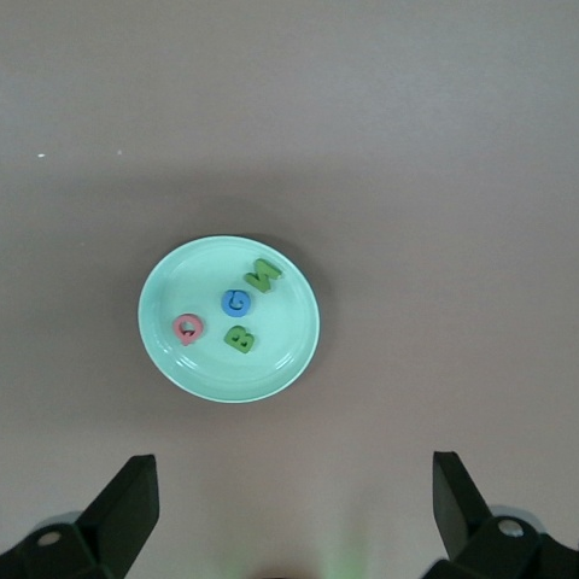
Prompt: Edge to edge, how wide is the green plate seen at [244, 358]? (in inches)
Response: about 7.8 inches

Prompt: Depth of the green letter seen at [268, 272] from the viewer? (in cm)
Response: about 51.3 centimeters

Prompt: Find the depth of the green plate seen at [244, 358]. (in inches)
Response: about 21.7 inches

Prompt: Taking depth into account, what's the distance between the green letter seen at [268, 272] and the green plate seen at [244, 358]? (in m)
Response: about 0.113 meters

